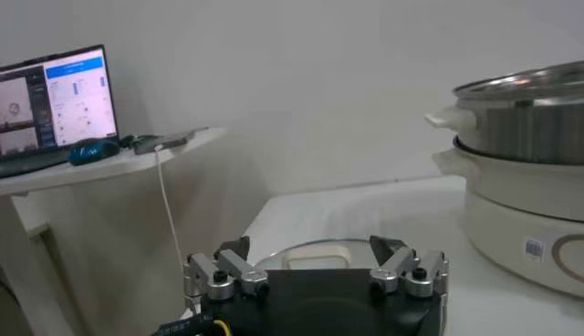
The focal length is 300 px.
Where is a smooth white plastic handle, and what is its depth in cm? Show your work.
Location: (453, 118)
Edge pixels: (430, 113), (476, 123)
Apparent span = sqrt((476 - 430)**2 + (123 - 113)**2) = 47 px
True span ~ 5.8 cm
Distance from the camera = focal length * true span / apparent span = 300 * 5.8 / 47 = 37.0 cm
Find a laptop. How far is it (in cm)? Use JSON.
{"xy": [57, 112], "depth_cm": 75.5}
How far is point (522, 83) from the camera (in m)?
0.47
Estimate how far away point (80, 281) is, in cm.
106.6
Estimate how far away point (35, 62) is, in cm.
75.5
